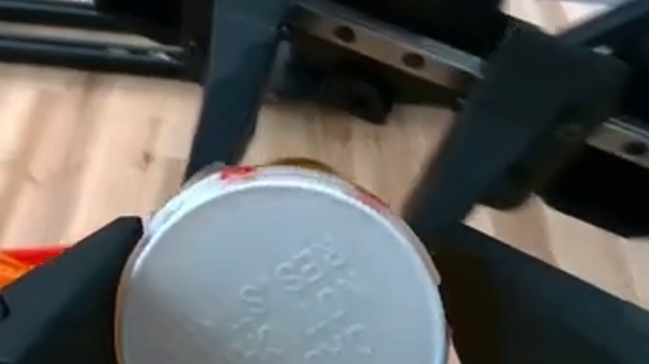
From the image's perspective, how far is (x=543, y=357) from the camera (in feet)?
0.267

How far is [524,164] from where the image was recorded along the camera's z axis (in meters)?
0.160

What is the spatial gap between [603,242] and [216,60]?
43.4 centimetres

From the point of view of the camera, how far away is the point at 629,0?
49.3 centimetres

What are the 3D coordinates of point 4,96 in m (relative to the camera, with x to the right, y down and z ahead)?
(-0.271, -0.072, 0.481)

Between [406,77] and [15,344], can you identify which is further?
[406,77]

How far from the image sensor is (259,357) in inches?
3.22

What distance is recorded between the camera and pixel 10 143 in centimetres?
45.4

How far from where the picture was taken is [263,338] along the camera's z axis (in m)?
0.082

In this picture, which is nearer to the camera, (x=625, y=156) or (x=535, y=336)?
(x=535, y=336)

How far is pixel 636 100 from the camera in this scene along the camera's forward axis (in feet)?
0.530

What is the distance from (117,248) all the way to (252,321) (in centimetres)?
2.4

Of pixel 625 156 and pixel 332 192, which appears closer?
pixel 332 192

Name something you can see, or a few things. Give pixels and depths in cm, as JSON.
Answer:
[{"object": "white cap", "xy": [280, 312], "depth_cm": 8.2}]

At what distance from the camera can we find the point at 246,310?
81mm

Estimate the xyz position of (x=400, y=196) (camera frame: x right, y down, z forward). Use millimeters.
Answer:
(57, 10, 488)

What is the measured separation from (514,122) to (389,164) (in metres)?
0.368
